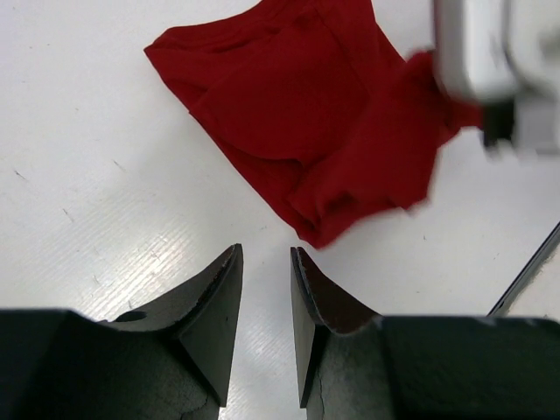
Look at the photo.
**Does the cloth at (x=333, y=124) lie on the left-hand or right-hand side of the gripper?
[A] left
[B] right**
B

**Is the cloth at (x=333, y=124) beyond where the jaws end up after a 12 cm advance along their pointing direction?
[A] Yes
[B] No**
A

